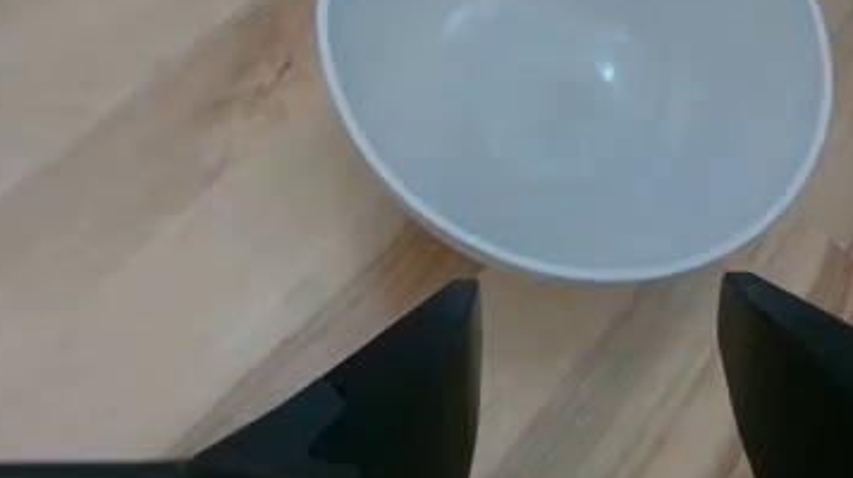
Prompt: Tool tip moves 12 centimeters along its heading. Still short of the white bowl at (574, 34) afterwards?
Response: yes

